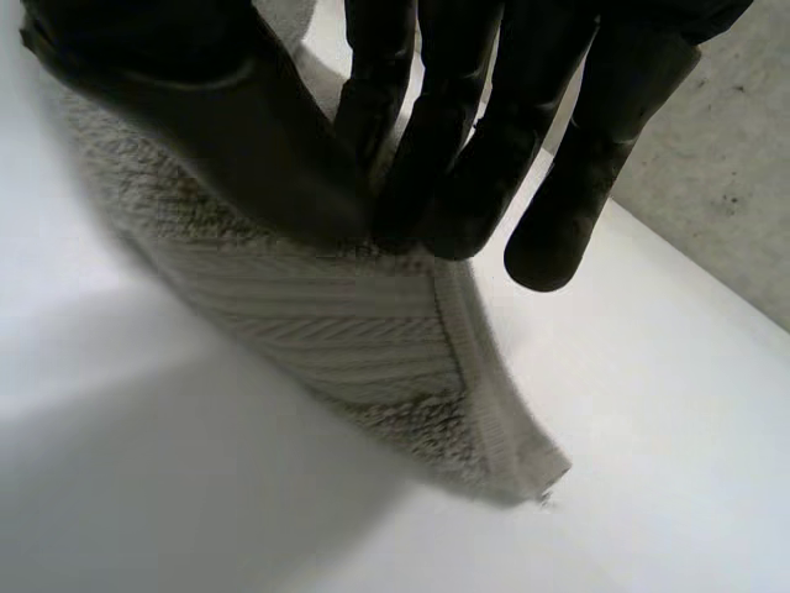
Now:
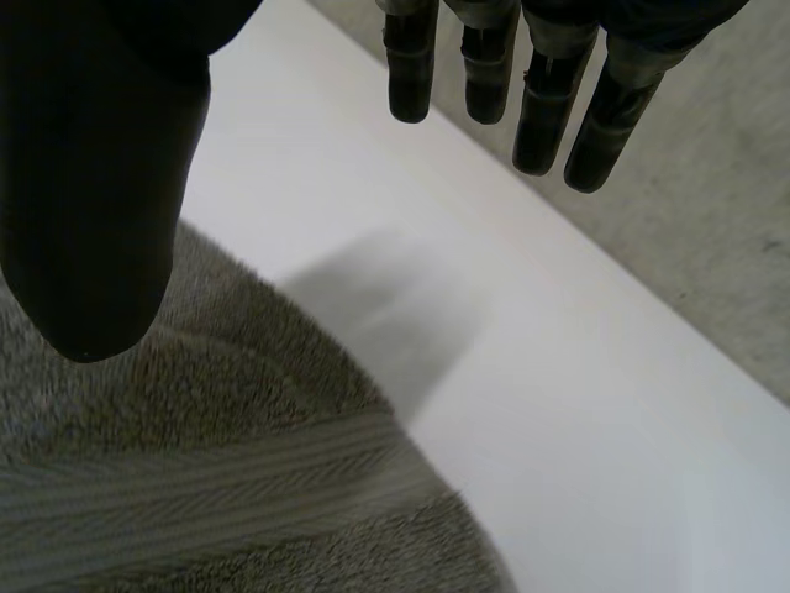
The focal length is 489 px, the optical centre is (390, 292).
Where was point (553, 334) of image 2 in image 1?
[732, 373]
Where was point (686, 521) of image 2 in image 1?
out of view
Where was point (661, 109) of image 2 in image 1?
out of view
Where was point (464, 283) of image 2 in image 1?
[648, 320]
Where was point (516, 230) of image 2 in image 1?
[675, 280]
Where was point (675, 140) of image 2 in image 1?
out of view
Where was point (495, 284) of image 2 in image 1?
[673, 324]
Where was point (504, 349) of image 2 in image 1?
[695, 380]
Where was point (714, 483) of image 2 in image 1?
out of view
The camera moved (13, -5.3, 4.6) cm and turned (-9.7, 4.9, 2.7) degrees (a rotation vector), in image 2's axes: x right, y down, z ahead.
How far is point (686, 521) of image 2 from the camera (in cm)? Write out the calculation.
Match in image 1: out of view, so can't triangulate
Depth ≈ 36.1 cm
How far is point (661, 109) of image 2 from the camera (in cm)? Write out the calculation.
Match in image 1: out of view, so can't triangulate
Depth ≈ 45.3 cm
